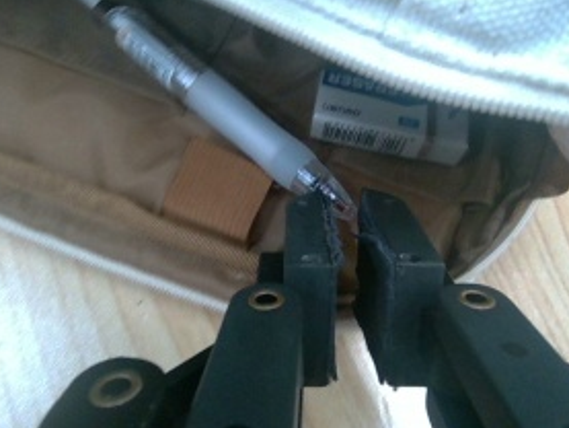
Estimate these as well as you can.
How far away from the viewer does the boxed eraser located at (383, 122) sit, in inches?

4.8 inches

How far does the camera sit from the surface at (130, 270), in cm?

12.6 centimeters

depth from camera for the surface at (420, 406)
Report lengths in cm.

11.3 centimeters

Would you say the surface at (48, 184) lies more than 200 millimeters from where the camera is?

no

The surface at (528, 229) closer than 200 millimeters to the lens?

yes

